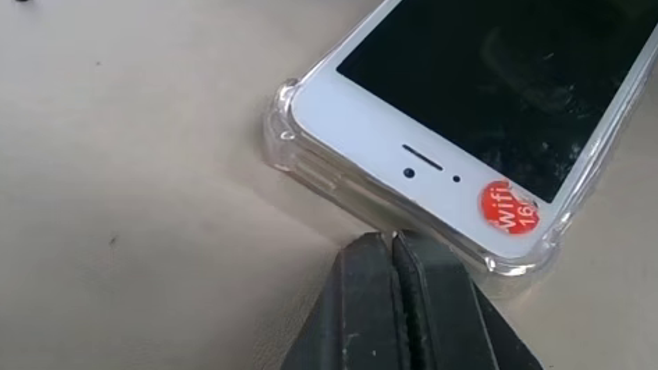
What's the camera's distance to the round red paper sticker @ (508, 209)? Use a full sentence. Along the camera's viewing axis, the round red paper sticker @ (508, 209) is 10.1 cm out.
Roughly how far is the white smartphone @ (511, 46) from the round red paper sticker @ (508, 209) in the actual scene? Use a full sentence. The real-world distance between the white smartphone @ (511, 46) and the round red paper sticker @ (508, 209) is approximately 4.2 cm.
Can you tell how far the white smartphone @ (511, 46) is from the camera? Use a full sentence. Relative to the camera, the white smartphone @ (511, 46) sits at a depth of 12.0 cm.
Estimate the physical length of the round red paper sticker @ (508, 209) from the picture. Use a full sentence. From one end to the other, the round red paper sticker @ (508, 209) is roughly 1.2 cm.
